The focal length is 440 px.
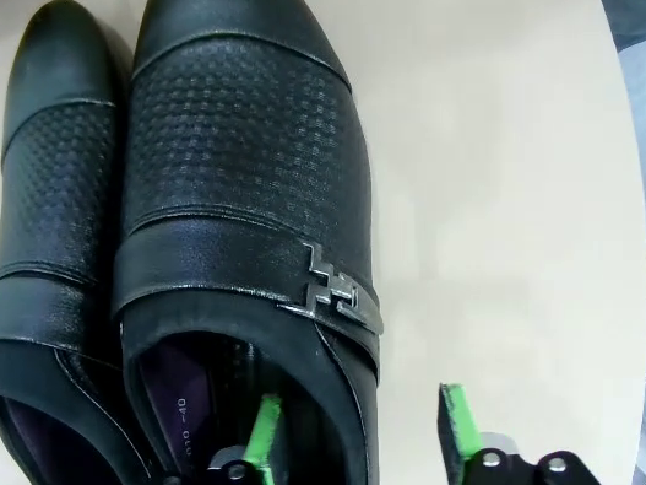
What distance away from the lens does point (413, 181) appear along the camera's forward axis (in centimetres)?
19.2

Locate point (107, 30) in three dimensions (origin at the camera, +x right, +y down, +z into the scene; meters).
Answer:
(-0.111, -0.111, 0.193)

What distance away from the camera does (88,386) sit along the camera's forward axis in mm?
120

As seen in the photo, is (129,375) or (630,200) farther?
(630,200)

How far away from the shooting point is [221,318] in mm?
106

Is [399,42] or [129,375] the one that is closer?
[129,375]

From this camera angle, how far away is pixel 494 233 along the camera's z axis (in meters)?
0.192

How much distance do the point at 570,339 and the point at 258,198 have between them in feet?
0.554

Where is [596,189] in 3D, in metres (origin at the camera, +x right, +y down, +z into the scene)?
(0.132, -0.027, 0.186)

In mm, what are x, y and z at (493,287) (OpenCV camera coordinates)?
(79, 20, 195)

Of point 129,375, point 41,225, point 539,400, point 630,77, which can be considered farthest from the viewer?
point 630,77

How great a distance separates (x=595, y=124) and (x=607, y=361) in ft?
0.398

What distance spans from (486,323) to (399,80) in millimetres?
118

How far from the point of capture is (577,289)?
0.192m

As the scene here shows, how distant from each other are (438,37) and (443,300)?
0.397 ft

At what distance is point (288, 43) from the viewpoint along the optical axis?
0.149 metres

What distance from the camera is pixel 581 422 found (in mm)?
198

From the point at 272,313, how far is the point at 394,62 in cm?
13.2

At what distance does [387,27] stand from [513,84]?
6.3 cm

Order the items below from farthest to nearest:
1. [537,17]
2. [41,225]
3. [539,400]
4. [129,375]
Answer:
1. [539,400]
2. [537,17]
3. [41,225]
4. [129,375]

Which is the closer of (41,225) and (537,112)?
(41,225)

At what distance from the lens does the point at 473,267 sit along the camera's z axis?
194 millimetres

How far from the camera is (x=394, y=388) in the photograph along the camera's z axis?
8.01 inches
